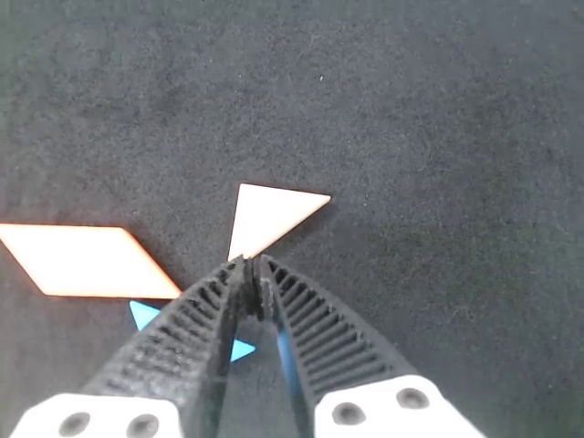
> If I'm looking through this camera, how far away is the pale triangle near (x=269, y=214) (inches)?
Estimated at 6.2 inches.
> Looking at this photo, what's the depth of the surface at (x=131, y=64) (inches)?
It's 7.0 inches away.
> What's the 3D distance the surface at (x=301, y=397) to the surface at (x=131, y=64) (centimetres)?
About 15.3 centimetres apart.
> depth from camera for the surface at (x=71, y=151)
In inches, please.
Approximately 6.6 inches.
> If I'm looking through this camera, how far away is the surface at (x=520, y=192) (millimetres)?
Around 165 millimetres.
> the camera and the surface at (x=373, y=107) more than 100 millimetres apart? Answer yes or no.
yes
